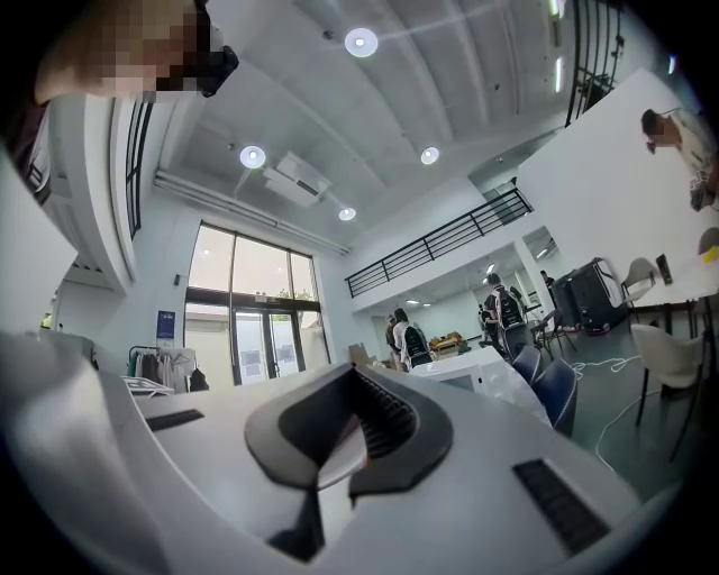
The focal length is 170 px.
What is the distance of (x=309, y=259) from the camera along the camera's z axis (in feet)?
19.137

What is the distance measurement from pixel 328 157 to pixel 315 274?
364.2 cm

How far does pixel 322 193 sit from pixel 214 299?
14.182 ft

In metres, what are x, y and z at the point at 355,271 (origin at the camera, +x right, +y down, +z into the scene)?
(-0.125, -0.474, 6.463)

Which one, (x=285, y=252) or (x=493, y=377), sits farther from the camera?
(x=285, y=252)

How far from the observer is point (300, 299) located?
15.979 feet

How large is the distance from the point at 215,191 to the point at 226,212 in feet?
2.072

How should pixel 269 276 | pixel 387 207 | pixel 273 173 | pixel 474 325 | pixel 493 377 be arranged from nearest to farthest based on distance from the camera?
pixel 493 377, pixel 273 173, pixel 269 276, pixel 387 207, pixel 474 325

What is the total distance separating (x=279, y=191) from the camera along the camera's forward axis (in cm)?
404.3

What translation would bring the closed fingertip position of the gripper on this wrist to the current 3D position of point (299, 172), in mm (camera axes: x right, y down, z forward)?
(-1407, -2705, 3403)

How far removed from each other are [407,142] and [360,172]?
168.0 cm

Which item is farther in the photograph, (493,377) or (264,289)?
(264,289)

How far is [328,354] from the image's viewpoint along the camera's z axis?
4832mm

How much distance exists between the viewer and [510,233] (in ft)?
11.135

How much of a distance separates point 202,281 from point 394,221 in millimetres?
5783

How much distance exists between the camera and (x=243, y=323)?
3320 mm

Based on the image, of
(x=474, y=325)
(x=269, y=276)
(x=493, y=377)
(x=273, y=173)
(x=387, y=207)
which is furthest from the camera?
(x=474, y=325)

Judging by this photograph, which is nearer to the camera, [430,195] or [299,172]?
[299,172]

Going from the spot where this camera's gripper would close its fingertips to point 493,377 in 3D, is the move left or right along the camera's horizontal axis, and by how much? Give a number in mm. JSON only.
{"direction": "right", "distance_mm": 514}

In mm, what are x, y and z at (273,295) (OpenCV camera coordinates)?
(-2246, 326, 4201)

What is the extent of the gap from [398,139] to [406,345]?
5.178 meters

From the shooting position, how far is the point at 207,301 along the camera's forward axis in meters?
2.839

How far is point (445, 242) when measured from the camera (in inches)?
179.17

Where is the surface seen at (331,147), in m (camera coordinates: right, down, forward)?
(-0.722, -3.665, 3.836)

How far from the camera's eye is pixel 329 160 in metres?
4.158

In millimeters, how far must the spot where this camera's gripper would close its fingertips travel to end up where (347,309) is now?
5938

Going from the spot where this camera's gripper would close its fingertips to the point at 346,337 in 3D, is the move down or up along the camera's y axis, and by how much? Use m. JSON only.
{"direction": "down", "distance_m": 1.697}
